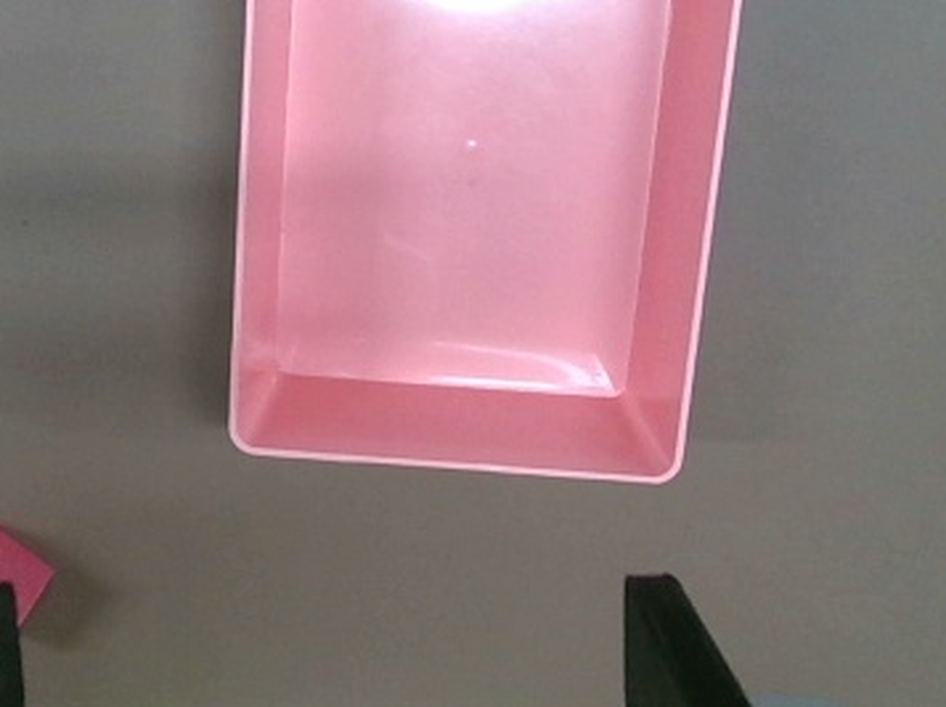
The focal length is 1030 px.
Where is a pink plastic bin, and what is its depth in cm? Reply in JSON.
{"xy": [494, 22], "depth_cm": 59.8}
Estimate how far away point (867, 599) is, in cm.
66.4
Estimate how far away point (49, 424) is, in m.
0.657
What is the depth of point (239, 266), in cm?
54.0
